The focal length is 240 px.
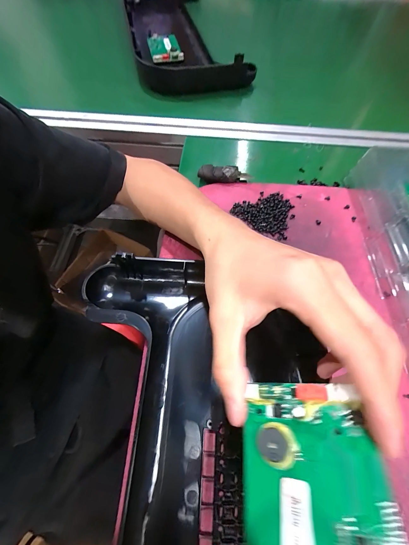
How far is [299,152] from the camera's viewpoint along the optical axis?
0.354 metres

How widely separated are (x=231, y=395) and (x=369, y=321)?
78mm

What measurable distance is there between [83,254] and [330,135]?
2.971 ft

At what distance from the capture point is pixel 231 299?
14.1 centimetres

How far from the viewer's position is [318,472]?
110 mm

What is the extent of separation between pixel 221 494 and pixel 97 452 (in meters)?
0.244

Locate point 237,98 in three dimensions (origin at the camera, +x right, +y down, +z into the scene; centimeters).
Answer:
(5.8, -30.7, 42.7)

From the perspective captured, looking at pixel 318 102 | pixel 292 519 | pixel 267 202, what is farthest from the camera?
pixel 318 102

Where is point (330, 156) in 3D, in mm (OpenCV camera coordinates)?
(177, -163, 341)

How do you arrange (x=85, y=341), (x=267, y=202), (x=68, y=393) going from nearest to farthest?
(x=267, y=202)
(x=68, y=393)
(x=85, y=341)

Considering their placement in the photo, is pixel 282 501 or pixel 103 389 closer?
pixel 282 501

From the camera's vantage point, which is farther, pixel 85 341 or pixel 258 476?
pixel 85 341

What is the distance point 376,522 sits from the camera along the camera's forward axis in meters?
0.096

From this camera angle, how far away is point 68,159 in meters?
0.255

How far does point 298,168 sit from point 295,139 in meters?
0.065

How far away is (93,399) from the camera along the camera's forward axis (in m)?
0.366

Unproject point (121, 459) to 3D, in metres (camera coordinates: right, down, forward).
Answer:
(-0.116, 0.261, 0.339)

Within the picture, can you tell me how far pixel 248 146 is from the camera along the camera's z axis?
36.8 centimetres

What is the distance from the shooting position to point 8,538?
312mm

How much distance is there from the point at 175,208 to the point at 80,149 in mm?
144

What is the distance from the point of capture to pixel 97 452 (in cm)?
33.9

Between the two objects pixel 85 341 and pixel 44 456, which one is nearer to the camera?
pixel 44 456

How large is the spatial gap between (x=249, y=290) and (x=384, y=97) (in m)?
1.151
